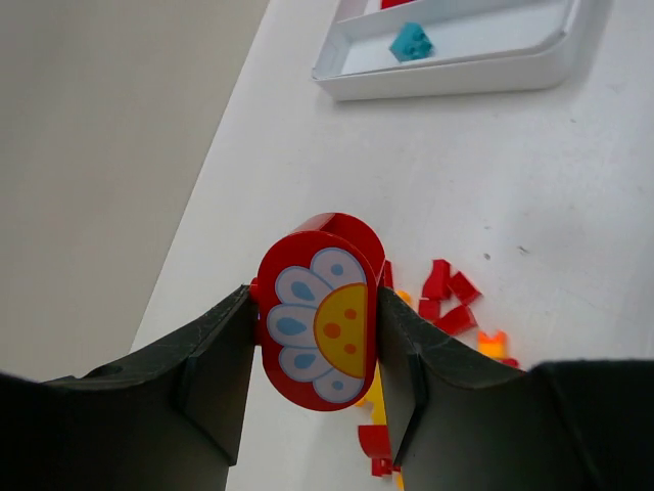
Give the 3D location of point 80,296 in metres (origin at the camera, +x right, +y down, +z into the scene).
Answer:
(-0.346, 0.062, 0.549)

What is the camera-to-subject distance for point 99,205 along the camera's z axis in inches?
21.28

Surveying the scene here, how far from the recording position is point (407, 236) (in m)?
0.372

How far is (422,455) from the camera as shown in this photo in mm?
75

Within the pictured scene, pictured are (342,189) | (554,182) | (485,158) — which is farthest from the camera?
(342,189)

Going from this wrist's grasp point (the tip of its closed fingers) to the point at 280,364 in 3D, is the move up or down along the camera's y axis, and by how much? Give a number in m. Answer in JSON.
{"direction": "down", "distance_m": 0.021}

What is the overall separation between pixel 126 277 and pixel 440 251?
0.469 m

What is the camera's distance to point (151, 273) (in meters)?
0.618

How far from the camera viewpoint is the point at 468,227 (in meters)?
0.337

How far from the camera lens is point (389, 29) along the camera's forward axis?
45.2cm

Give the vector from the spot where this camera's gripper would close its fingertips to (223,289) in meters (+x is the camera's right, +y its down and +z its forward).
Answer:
(-0.132, 0.034, 0.368)

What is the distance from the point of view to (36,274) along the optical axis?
0.504 metres

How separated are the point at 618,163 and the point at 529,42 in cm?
13.6

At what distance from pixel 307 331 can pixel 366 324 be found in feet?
0.063

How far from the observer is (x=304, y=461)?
0.370 m

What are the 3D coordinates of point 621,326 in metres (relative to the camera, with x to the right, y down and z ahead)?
(0.187, 0.048, 0.253)

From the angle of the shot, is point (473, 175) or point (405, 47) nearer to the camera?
point (473, 175)

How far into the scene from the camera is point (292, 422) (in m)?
0.391

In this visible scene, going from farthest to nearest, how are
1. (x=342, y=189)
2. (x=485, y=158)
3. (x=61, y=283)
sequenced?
(x=61, y=283) > (x=342, y=189) > (x=485, y=158)

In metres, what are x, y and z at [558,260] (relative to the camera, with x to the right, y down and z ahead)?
(0.165, 0.007, 0.287)

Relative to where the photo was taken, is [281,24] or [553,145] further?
[281,24]

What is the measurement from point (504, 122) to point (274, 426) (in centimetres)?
36.0

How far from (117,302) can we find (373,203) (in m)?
0.421

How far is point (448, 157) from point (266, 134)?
28.5 cm

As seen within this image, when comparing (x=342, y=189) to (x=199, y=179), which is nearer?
(x=342, y=189)

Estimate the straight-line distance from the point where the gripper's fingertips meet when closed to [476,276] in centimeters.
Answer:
21.1

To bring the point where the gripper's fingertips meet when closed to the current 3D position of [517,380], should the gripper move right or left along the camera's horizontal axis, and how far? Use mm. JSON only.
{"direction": "right", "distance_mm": 25}
